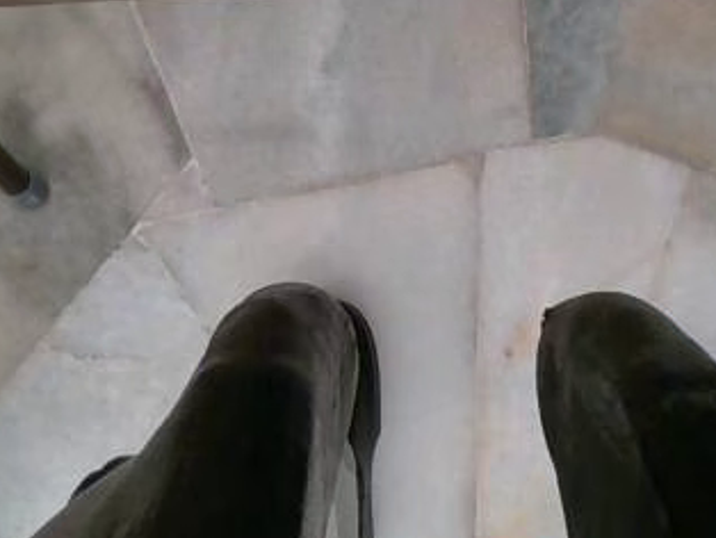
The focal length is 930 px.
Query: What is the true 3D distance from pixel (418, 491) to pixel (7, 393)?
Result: approx 12 inches
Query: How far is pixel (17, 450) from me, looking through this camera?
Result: Looks like 25 inches.
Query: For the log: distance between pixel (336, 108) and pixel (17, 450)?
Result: It comes to 13 inches.
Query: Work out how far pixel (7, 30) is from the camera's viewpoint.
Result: Depth: 25 inches.
